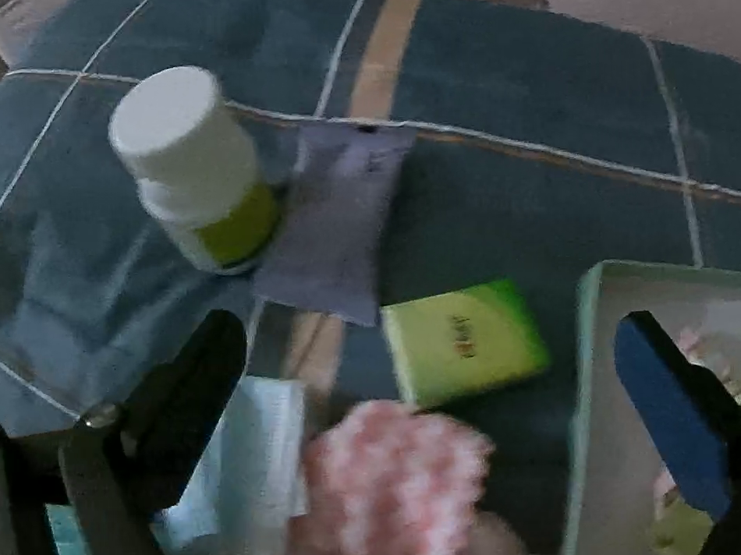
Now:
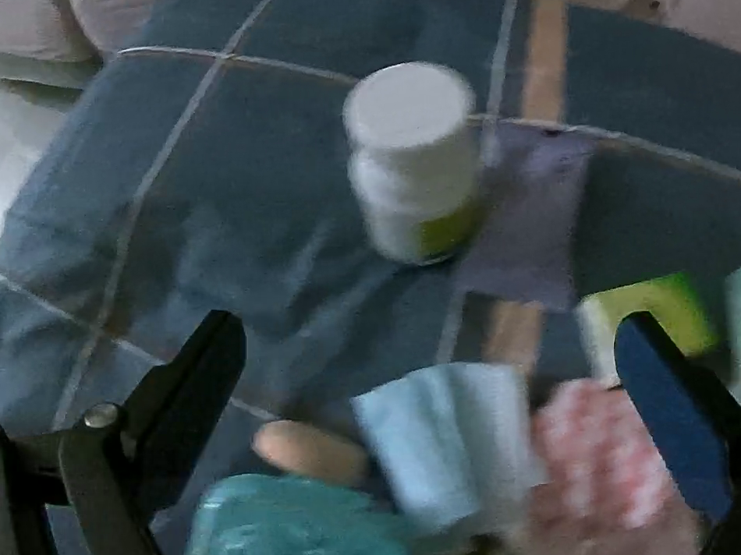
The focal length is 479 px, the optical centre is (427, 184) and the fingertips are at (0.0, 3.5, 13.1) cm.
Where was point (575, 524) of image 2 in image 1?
out of view
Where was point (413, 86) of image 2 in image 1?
[170, 92]
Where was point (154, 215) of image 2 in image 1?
[7, 230]
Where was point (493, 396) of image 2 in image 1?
[273, 414]
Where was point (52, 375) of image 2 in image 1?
out of view
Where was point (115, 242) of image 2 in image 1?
out of view
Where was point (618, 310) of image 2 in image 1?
[421, 324]
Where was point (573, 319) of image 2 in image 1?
[378, 333]
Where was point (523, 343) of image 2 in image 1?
[321, 357]
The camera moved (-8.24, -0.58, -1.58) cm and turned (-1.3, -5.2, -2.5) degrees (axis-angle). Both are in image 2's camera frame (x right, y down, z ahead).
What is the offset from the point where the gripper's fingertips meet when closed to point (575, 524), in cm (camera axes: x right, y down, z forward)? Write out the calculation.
Match in image 1: out of view, so can't triangulate
Depth ≈ 15.4 cm
Right of the camera ≈ 6.1 cm
Down from the camera ≈ 14.0 cm
Offset = (right, down, depth) − fingertips = (6.1, 14.0, 15.4) − (0.0, 3.5, 13.1) = (6.1, 10.5, 2.3) cm
Between the fingers? no
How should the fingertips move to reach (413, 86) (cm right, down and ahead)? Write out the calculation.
Match in image 1: (170, 92)
Lens distortion: too large to triangulate
Depth ≈ 19.9 cm
Right of the camera = (x − centre x) × depth / focal length = (413 − 427) × 19.9 / 479 = -0.6 cm
Down from the camera = (y − centre y) × depth / focal length = (86 − 184) × 19.9 / 479 = -4.1 cm
Offset = (right, down, depth) − fingertips = (-0.6, -4.1, 19.9) − (0.0, 3.5, 13.1) = (-0.6, -7.6, 6.8) cm
Between the fingers? no
